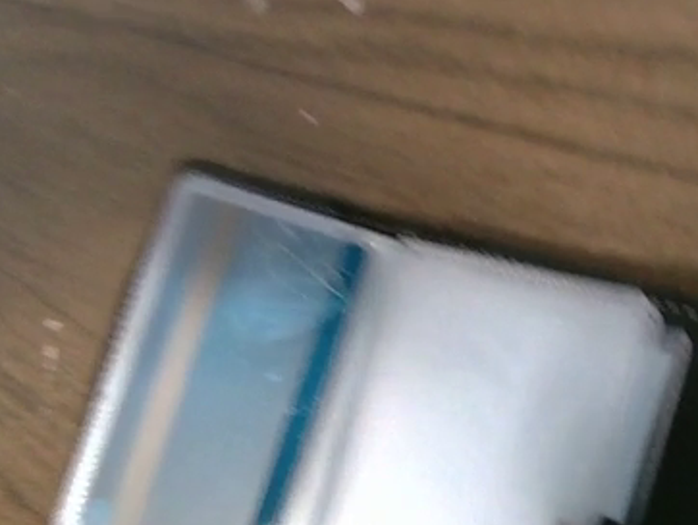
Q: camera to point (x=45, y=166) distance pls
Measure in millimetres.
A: 251 millimetres
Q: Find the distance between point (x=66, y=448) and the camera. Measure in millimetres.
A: 215 millimetres
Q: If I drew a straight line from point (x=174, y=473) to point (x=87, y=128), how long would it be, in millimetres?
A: 120 millimetres
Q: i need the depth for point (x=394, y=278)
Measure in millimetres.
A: 152 millimetres
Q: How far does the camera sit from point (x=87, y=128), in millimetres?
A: 242 millimetres
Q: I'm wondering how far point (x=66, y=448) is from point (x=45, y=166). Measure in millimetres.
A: 91 millimetres
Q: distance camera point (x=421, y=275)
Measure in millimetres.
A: 146 millimetres
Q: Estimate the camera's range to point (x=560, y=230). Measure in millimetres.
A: 144 millimetres
